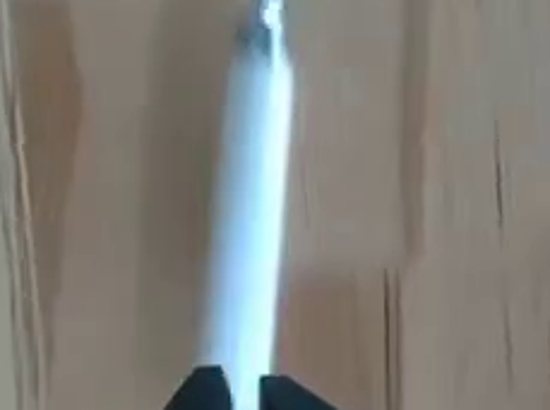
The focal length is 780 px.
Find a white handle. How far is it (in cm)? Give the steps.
Pixel: (260, 92)
Edge pixels: (211, 233), (283, 238)
Size in the image = √((283 - 211)² + (238 - 233)²) = 72 px
Real size ≈ 1.6 cm
Depth = focal length · real size / size in the image = 780 · 1.6 / 72 = 17.3 cm
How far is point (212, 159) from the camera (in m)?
0.170
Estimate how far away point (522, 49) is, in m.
0.164
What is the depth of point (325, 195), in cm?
17.2
